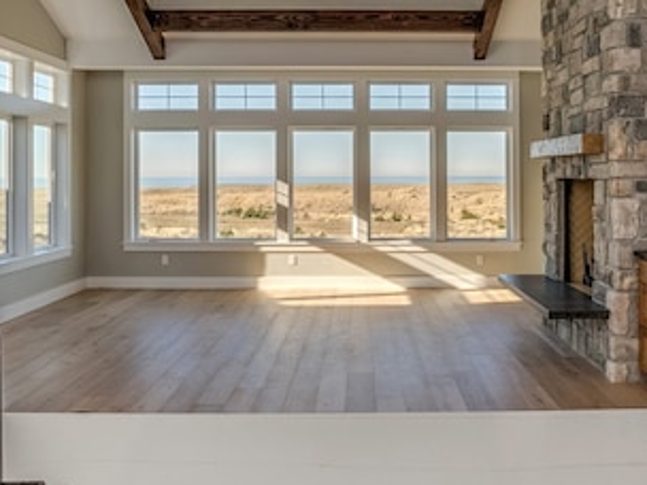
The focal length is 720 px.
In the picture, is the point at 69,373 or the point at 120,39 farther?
the point at 120,39

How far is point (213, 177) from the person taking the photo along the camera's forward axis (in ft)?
29.7

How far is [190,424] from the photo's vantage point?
1.33m

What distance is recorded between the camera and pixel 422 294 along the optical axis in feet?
28.2

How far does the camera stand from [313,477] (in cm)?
110

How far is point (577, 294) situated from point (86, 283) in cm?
593

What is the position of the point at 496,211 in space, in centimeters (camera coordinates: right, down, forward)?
(218, -40, 919)

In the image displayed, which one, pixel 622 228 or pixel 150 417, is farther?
pixel 622 228

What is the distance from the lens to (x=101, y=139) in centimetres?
891

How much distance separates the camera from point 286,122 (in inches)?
354

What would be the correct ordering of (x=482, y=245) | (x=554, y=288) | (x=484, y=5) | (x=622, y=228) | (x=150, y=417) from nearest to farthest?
(x=150, y=417), (x=622, y=228), (x=554, y=288), (x=484, y=5), (x=482, y=245)

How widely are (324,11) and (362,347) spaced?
3.87 meters

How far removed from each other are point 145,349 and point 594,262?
11.7ft

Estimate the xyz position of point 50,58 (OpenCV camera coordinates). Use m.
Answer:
(-3.02, -2.04, 7.69)

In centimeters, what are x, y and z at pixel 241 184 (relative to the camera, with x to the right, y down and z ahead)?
(-106, -75, 909)

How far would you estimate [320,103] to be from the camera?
29.6 feet

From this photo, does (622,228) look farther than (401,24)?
No

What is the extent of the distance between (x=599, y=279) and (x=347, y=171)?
4.36m

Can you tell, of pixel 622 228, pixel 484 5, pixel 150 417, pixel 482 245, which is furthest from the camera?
pixel 482 245

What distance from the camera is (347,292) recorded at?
867cm

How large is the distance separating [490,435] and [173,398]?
3582 millimetres

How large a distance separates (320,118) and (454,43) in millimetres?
1859

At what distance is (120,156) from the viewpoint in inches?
352
